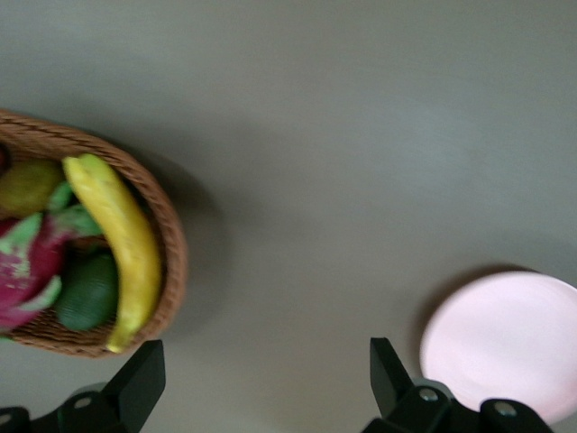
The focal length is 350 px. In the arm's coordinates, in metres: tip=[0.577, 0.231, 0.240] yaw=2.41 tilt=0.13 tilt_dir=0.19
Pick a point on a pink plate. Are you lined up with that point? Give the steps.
Pink plate: pixel (499, 340)
Spot straight below the gripper: (296, 224)
Error right in the image ~ 0.238 m
Error up in the image ~ -0.137 m
Image right, in the arm's axes = (cos(yaw), sin(yaw)) = (cos(2.41), sin(2.41)) = (-0.744, 0.668)
Image up, in the arm's axes = (-sin(yaw), cos(yaw)) = (-0.668, -0.744)
Move = error right * image right + error up * image up = 0.238 * (-0.744, 0.668) + (-0.137) * (-0.668, -0.744) = (-0.086, 0.261) m
Goal = tip + move = (0.577, 0.231) + (-0.086, 0.261) = (0.491, 0.492) m
Length of the move = sqrt((-0.086)**2 + 0.261**2) = 0.275 m
Lined up (within 0.02 m)? 0.275 >= 0.02, so no
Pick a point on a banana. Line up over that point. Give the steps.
Banana: pixel (99, 188)
Spot straight below the gripper: (296, 224)
Error right in the image ~ -0.177 m
Error up in the image ~ 0.052 m
Image right, in the arm's axes = (cos(yaw), sin(yaw)) = (cos(2.41), sin(2.41)) = (-0.744, 0.668)
Image up, in the arm's axes = (-sin(yaw), cos(yaw)) = (-0.668, -0.744)
Move = error right * image right + error up * image up = -0.177 * (-0.744, 0.668) + 0.052 * (-0.668, -0.744) = (0.097, -0.157) m
Goal = tip + move = (0.577, 0.231) + (0.097, -0.157) = (0.674, 0.074) m
Length of the move = sqrt(0.097**2 + (-0.157)**2) = 0.185 m
Lined up before the move (within 0.02 m)? 0.185 >= 0.02, so no
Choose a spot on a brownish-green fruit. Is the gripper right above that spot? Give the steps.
Brownish-green fruit: pixel (29, 184)
Spot straight below the gripper: (296, 224)
Error right in the image ~ -0.262 m
Error up in the image ~ 0.054 m
Image right, in the arm's axes = (cos(yaw), sin(yaw)) = (cos(2.41), sin(2.41)) = (-0.744, 0.668)
Image up, in the arm's axes = (-sin(yaw), cos(yaw)) = (-0.668, -0.744)
Move = error right * image right + error up * image up = -0.262 * (-0.744, 0.668) + 0.054 * (-0.668, -0.744) = (0.159, -0.215) m
Goal = tip + move = (0.577, 0.231) + (0.159, -0.215) = (0.736, 0.016) m
Length of the move = sqrt(0.159**2 + (-0.215)**2) = 0.267 m
Lined up (within 0.02 m)? 0.267 >= 0.02, so no
